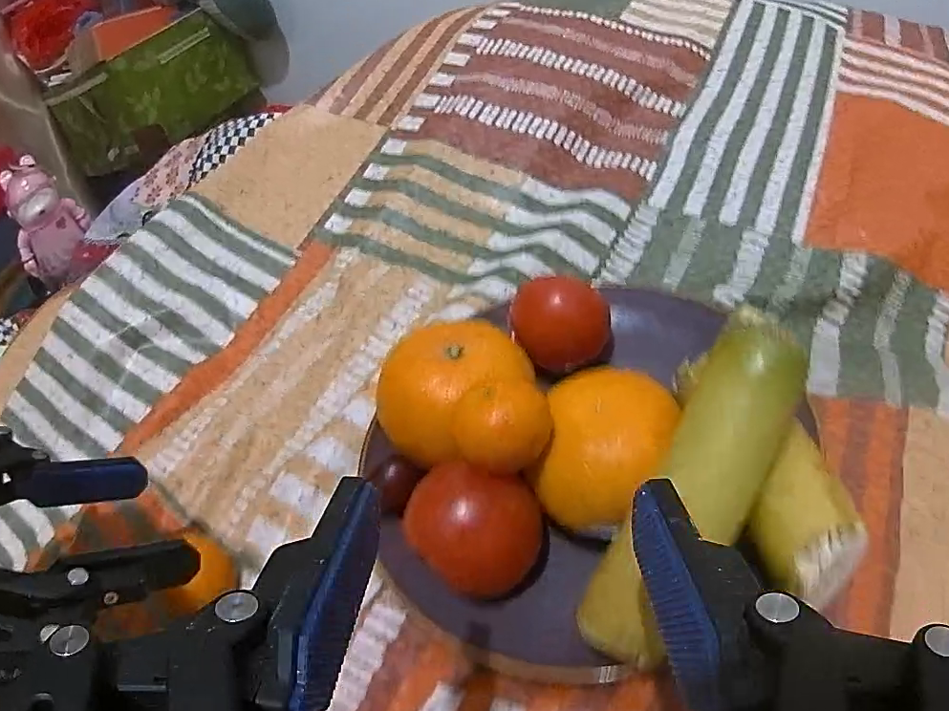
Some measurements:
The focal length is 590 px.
In this shot, the vertical image direction of the small orange @ (500, 422) with respect to the fruit plate @ (527, 634) is up.
Toward the red tomato @ (558, 318), the fruit plate @ (527, 634) must move in the image in this vertical direction: up.
